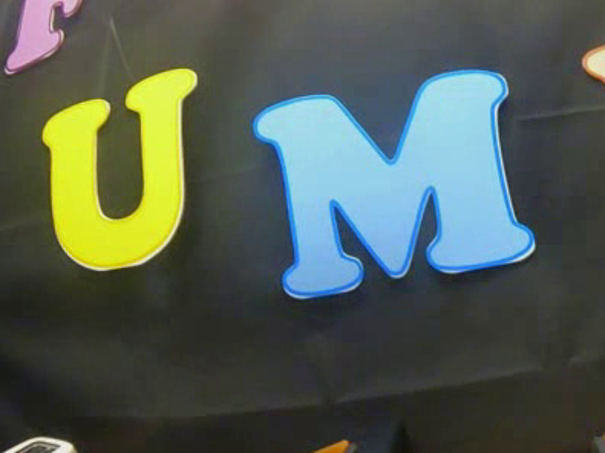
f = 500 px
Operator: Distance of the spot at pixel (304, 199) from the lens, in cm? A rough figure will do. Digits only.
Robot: 66
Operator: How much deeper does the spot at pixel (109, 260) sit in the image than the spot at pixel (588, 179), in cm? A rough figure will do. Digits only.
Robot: 18
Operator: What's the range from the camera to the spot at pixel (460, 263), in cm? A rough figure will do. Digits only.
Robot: 60
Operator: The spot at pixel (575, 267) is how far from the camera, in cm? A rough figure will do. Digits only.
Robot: 55
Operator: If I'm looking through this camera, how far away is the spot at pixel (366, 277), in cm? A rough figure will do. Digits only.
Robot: 63
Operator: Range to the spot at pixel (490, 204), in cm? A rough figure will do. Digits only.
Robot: 59
